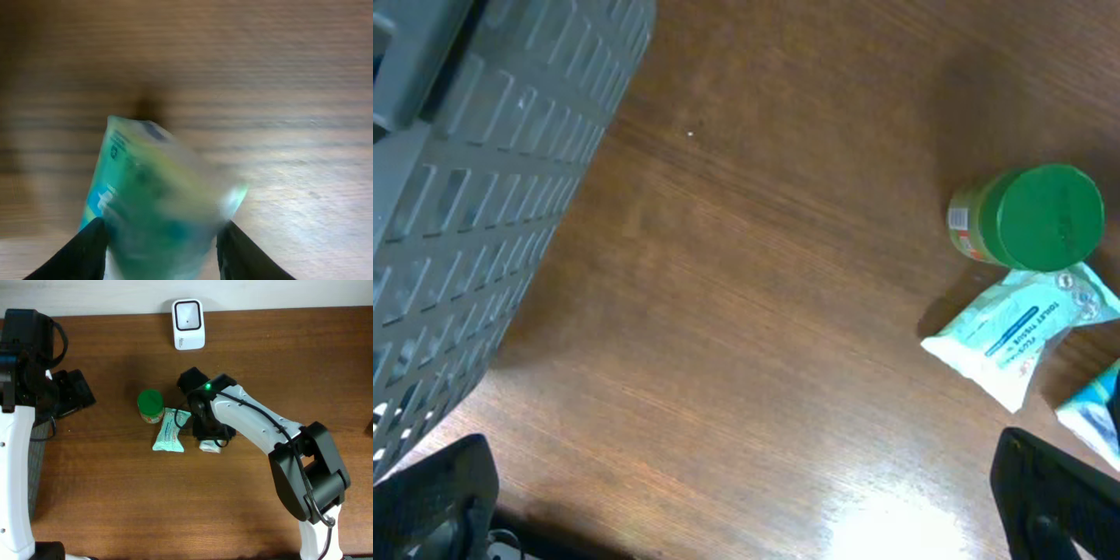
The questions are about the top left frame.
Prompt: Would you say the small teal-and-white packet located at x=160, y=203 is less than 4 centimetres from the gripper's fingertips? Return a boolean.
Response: True

